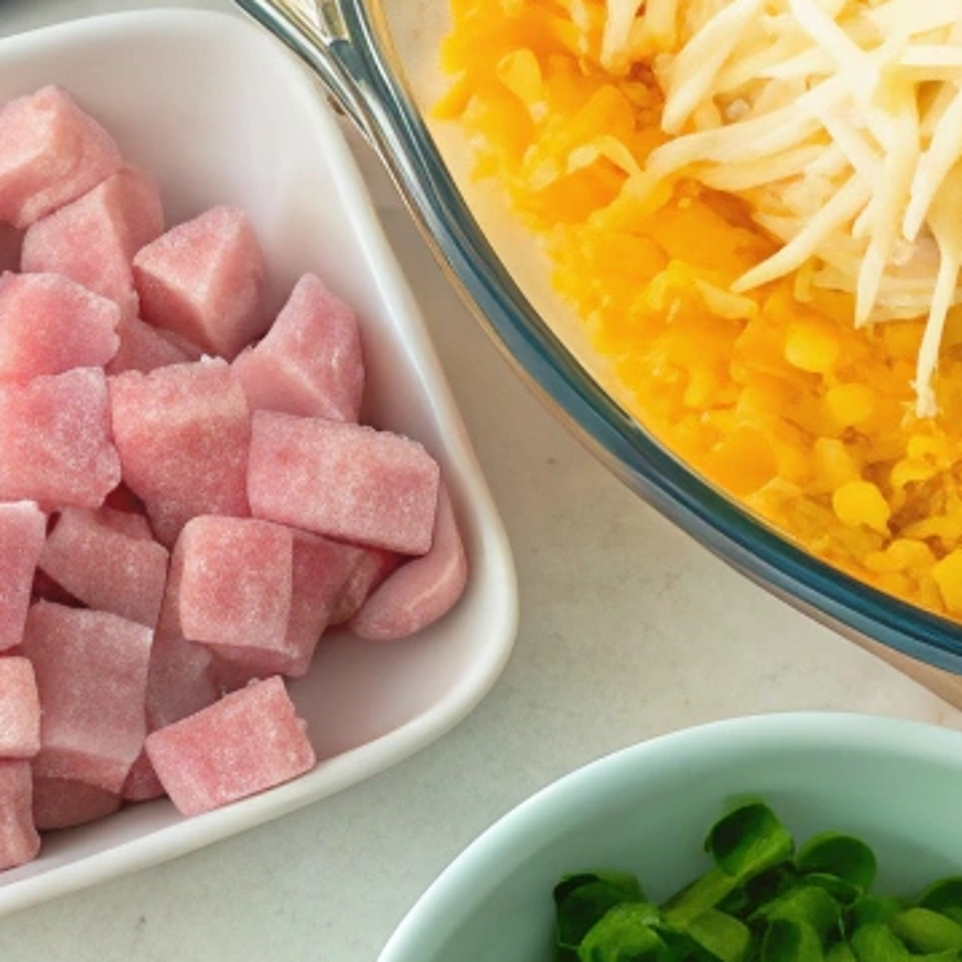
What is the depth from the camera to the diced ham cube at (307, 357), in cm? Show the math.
Edge pixels: (310, 273), (310, 418)
Actual size across the line of sight ~ 2.5 cm
Size in pixels = 418 - 273 = 145 px
Focal length ~ 4530 px
Depth = focal length * actual size / size in pixels = 4530 * 2.5 / 145 = 78.1 cm
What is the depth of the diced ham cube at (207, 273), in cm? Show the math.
Edge pixels: (225, 206), (225, 359)
Actual size across the line of sight ~ 2.7 cm
Size in pixels = 359 - 206 = 153 px
Depth = focal length * actual size / size in pixels = 4530 * 2.7 / 153 = 79.9 cm
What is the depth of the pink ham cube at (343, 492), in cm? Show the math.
Edge pixels: (248, 461), (438, 502)
Actual size across the line of sight ~ 3.3 cm
Size in pixels = sqrt((438 - 248)**2 + (502 - 461)**2) = 194 px
Depth = focal length * actual size / size in pixels = 4530 * 3.3 / 194 = 77.1 cm
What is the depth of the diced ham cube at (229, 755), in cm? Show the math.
Edge pixels: (162, 788), (301, 719)
Actual size across the line of sight ~ 2.6 cm
Size in pixels = sqrt((301 - 162)**2 + (788 - 719)**2) = 155 px
Depth = focal length * actual size / size in pixels = 4530 * 2.6 / 155 = 76.0 cm
